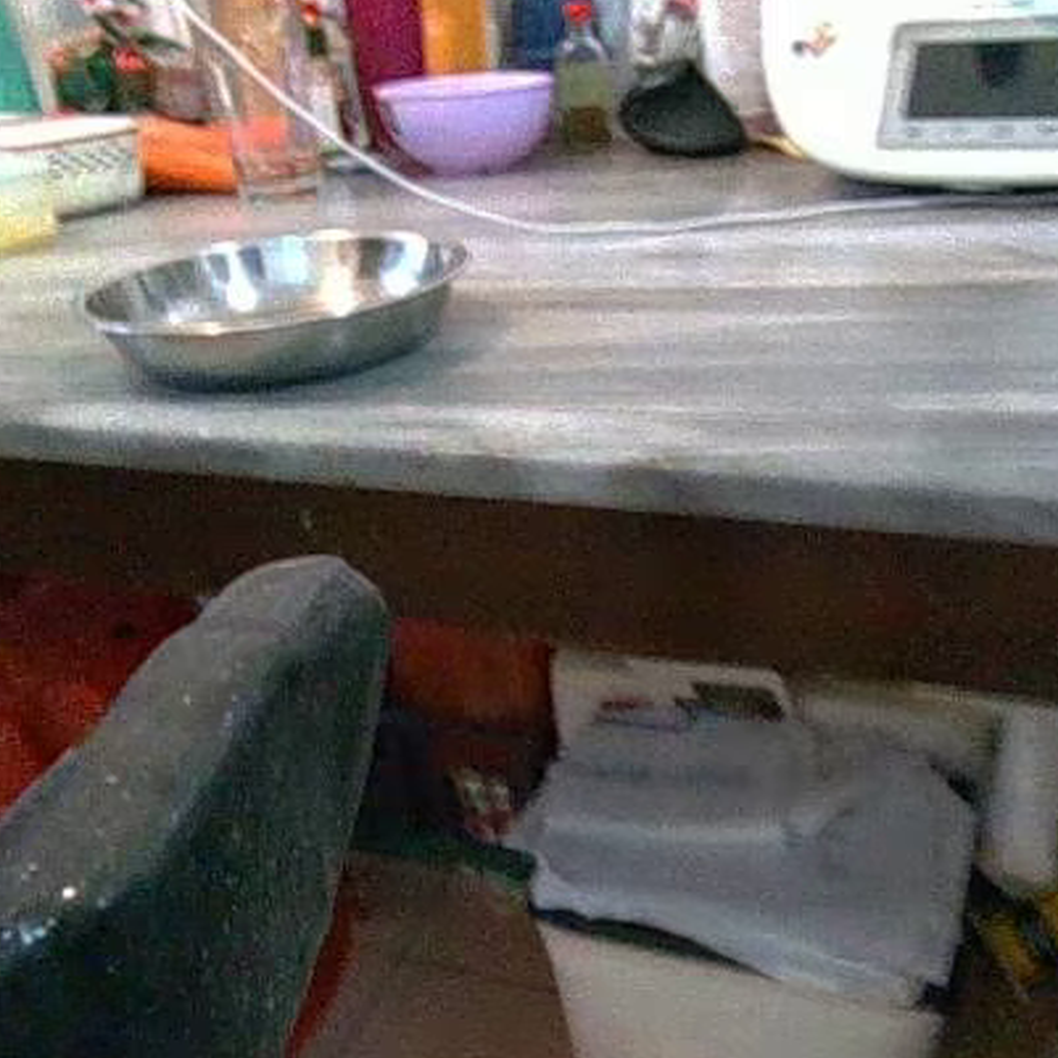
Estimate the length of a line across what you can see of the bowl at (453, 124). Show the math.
Real size ~ 12.1 cm
Edge pixels: (389, 129), (549, 117)
Size in the image = sqrt((549 - 389)**2 + (129 - 117)**2) = 160 px
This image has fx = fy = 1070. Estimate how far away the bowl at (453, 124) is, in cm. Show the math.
Depth = focal length * real size / size in the image = 1070 * 12.1 / 160 = 80.9 cm
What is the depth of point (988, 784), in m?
0.848
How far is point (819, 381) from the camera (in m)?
0.375
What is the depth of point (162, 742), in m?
0.067
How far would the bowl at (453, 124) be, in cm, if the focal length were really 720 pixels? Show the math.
Depth = focal length * real size / size in the image = 720 * 12.1 / 160 = 54.5 cm
